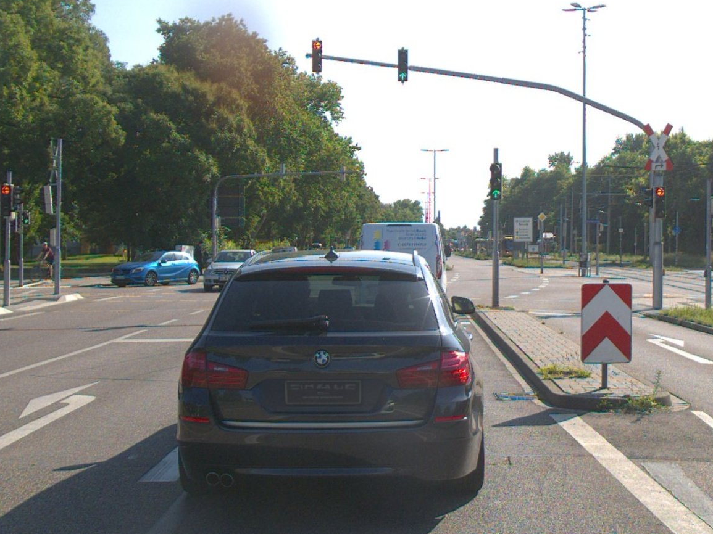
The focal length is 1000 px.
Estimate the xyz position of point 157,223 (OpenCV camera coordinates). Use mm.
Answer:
(-11873, -2476, 60245)

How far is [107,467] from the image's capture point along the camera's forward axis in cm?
716

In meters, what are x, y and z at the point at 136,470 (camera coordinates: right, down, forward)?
(-1.51, 1.34, 7.00)

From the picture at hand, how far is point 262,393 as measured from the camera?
5.30m

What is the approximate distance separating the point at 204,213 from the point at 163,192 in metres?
5.67

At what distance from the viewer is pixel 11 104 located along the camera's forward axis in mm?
47483

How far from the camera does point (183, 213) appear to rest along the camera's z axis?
61.2m

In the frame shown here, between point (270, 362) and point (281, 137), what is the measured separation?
62.2m

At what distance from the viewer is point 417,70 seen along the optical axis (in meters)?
26.8

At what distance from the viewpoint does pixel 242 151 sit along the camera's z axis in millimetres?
59084

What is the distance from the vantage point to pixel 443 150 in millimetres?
77666

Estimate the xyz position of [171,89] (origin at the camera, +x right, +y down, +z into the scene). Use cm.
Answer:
(-1060, -976, 5795)

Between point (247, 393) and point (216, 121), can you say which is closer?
point (247, 393)

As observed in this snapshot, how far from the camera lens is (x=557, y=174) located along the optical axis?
387 inches

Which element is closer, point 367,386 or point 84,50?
point 367,386

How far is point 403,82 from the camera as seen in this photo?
26.5m

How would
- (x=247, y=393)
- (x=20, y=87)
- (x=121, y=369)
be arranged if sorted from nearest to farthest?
(x=247, y=393), (x=121, y=369), (x=20, y=87)

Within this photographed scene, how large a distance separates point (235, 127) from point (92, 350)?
4452cm

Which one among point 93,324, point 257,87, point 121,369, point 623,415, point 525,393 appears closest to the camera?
point 623,415

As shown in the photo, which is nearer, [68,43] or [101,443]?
[101,443]

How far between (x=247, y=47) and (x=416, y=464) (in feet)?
211

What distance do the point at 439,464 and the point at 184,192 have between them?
173ft

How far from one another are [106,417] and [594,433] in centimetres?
433
